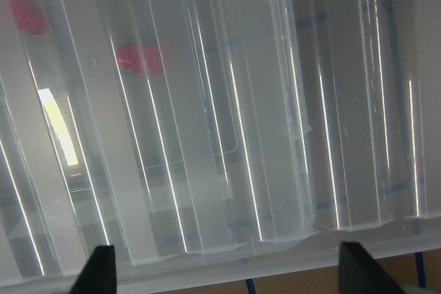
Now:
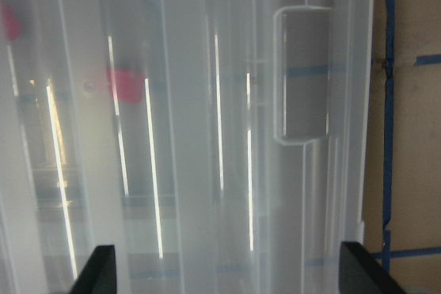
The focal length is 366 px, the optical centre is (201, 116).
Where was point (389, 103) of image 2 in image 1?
[393, 39]
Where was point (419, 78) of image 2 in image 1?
[417, 11]
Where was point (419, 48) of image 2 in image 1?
out of view
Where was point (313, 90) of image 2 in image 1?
[321, 37]
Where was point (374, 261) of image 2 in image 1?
on the gripper
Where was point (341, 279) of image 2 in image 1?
on the gripper
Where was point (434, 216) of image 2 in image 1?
out of view
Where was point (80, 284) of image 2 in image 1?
on the gripper
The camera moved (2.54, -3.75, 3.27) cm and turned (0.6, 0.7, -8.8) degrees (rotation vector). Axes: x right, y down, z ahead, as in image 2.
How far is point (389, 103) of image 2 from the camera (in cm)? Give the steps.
Match in image 1: (393, 39)
Lens distortion: small
Corrected for the turn = (393, 39) rotated by (-0.6, -0.7, 8.8) degrees = (396, 73)
Parallax in y = 73 - 103 = -30 px
Pixels from centre = 73 - 116 = -43 px
Depth = (focal length * move down - pixels from centre * move ahead) / parallax = (366 * (-3.75) - (-43) * 3.27) / (-30) = (-1372.5 - (-140.61)) / (-30) = -1231.89 / (-30) = 41.1 cm
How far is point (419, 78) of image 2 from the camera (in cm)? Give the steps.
Match in image 1: (417, 11)
Lens distortion: small
Corrected for the turn = (417, 11) rotated by (-0.6, -0.7, 8.8) degrees = (424, 49)
Parallax in y = 49 - 78 = -29 px
Pixels from centre = 49 - 116 = -67 px
Depth = (focal length * move down - pixels from centre * move ahead) / parallax = (366 * (-3.75) - (-67) * 3.27) / (-29) = (-1372.5 - (-219.09)) / (-29) = -1153.41 / (-29) = 39.8 cm
